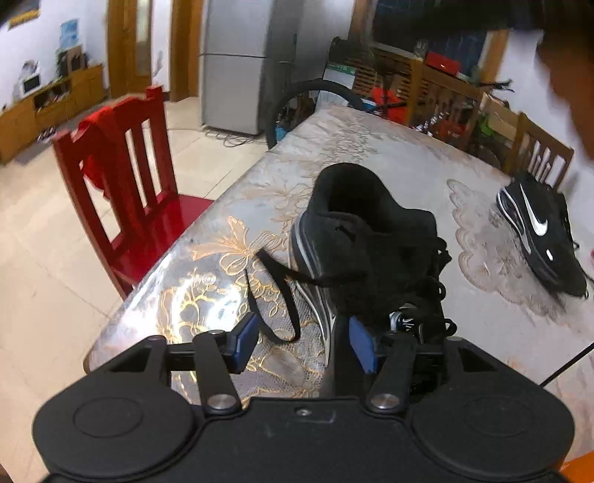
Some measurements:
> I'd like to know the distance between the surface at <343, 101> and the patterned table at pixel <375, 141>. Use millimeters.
Best guess: 1235 millimeters.
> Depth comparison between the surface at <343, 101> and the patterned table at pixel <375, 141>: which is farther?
The farther one is the surface at <343, 101>.
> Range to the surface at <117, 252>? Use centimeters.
Somewhere near 64.7 centimeters.
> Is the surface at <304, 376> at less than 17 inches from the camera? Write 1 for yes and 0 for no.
1
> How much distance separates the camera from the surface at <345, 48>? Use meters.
About 1.768 meters from the camera.
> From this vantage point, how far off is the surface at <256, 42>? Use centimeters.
Its depth is about 148.4 centimeters.
